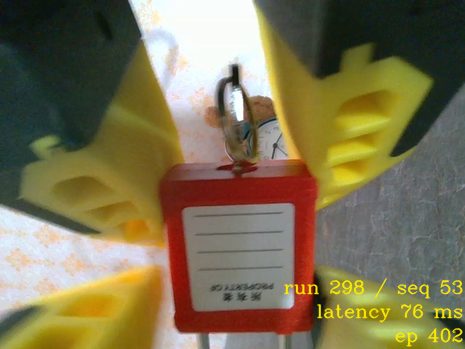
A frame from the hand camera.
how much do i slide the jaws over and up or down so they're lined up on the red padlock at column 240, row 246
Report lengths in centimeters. right by 0.2 / up by 2.5
